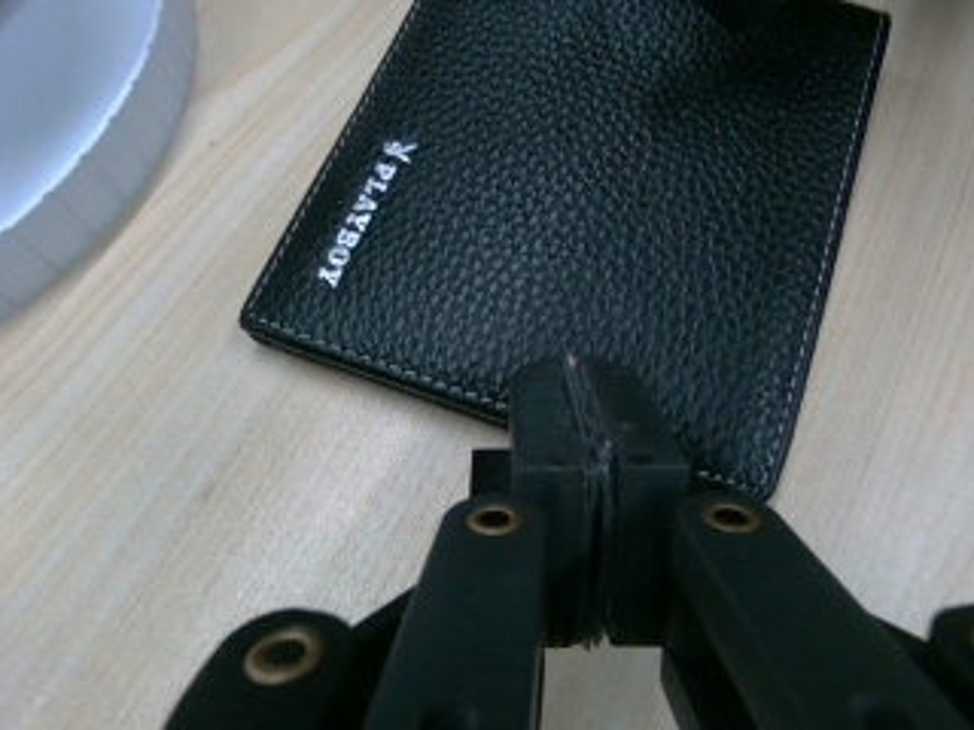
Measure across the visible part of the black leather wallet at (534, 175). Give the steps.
Physical size: about 9.9 cm
Edges: (347, 122), (833, 261)
Apparent size = sqrt((833 - 347)^2 + (261 - 122)^2) = 505 px
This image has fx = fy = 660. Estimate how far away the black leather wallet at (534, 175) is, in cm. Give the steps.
Depth = focal length * physical size / apparent size = 660 * 9.9 / 505 = 12.9 cm
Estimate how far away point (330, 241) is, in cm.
12.3
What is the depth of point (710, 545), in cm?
6.4
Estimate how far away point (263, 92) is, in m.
0.15
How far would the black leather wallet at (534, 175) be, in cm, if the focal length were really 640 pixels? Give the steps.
Depth = focal length * physical size / apparent size = 640 * 9.9 / 505 = 12.5 cm
